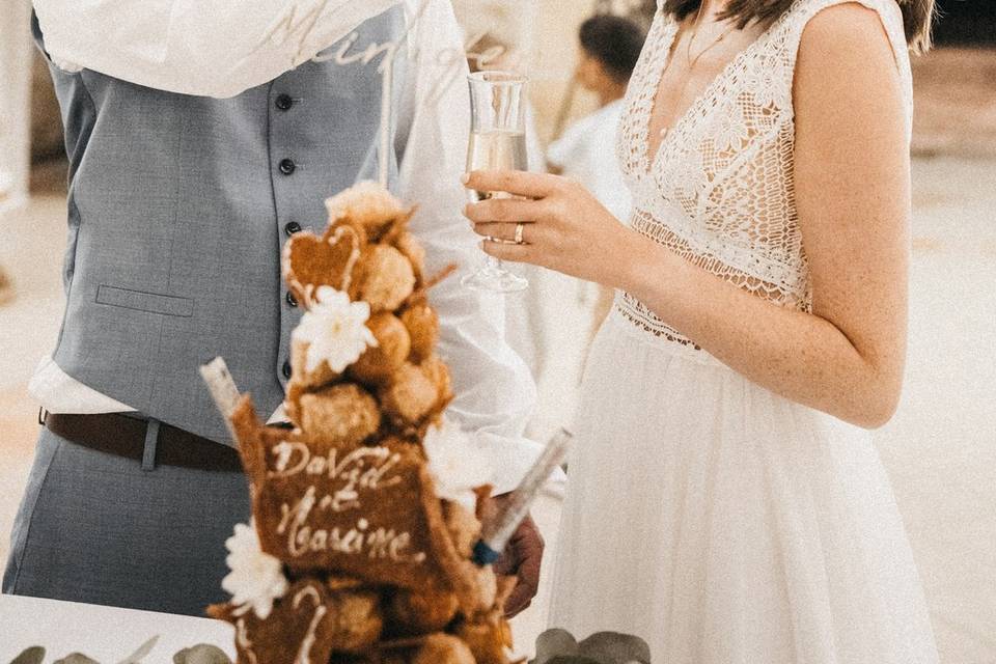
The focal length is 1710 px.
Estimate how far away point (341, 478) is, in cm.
125.0
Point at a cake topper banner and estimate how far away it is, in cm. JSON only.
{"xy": [343, 505], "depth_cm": 125.1}
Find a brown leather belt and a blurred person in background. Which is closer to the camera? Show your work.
Brown leather belt: pixel (134, 442), depth ≈ 180.2 cm
Blurred person in background: pixel (600, 126), depth ≈ 436.5 cm
Depths: 180.2 < 436.5
Closer: brown leather belt
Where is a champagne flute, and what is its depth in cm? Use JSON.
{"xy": [496, 155], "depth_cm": 150.4}
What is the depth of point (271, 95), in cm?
176.3
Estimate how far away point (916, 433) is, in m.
4.70
